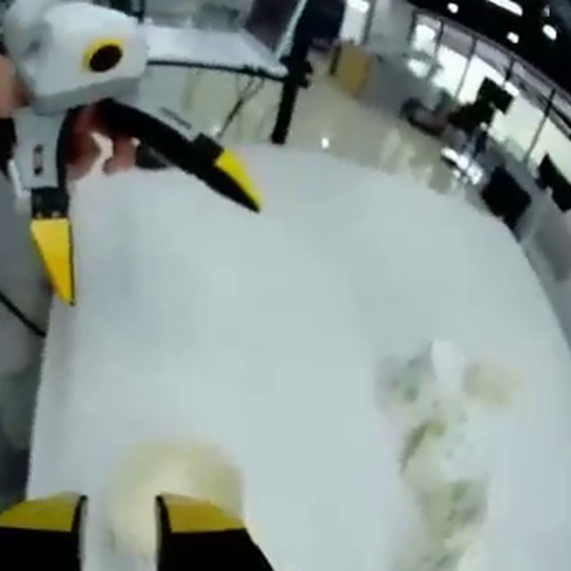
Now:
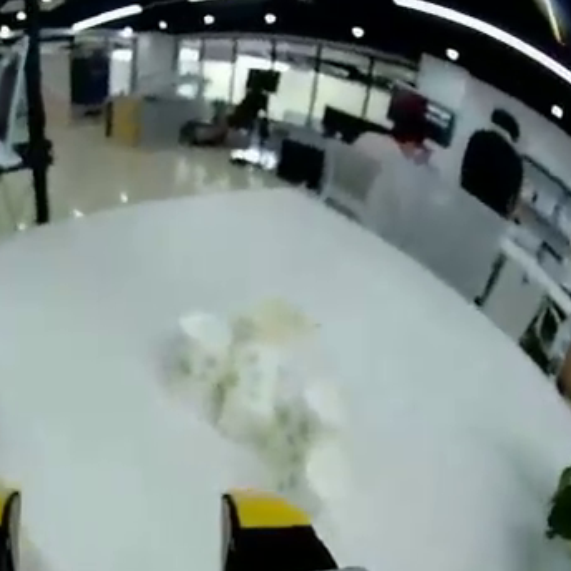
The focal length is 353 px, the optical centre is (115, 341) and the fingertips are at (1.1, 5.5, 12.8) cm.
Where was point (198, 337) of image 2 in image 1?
[437, 369]
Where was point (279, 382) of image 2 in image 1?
[470, 453]
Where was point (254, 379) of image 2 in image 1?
[457, 439]
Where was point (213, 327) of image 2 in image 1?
[452, 367]
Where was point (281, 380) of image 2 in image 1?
[471, 452]
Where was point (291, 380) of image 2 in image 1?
[479, 457]
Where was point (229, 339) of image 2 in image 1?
[459, 385]
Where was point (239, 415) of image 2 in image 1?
[427, 469]
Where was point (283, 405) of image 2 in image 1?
[466, 480]
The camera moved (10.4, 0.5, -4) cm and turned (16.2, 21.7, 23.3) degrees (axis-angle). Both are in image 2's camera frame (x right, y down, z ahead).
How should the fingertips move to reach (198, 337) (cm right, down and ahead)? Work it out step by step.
In image 1: (437, 369)
Lens distortion: too large to triangulate
Depth ≈ 31.8 cm
Right of the camera = (x − centre x) × depth ÷ focal length = (198 − 115) × 31.8 ÷ 353 = 7.5 cm
Down from the camera = (y − centre y) × depth ÷ focal length = (337 − 341) × 31.8 ÷ 353 = -0.4 cm
Offset = (right, down, depth) − fingertips = (7.5, -0.4, 31.8) − (1.1, 5.5, 12.8) = (6.4, -5.9, 19.0) cm
Would the fingertips close on that exact spot? no
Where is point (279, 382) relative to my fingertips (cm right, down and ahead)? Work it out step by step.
In image 1: (470, 453)
Lens distortion: too large to triangulate
Depth ≈ 30.8 cm
Right of the camera ≈ 15.5 cm
Down from the camera ≈ 3.9 cm
Offset = (right, down, depth) − fingertips = (15.5, 3.9, 30.8) − (1.1, 5.5, 12.8) = (14.4, -1.6, 18.0) cm
Would the fingertips close on that exact spot? no
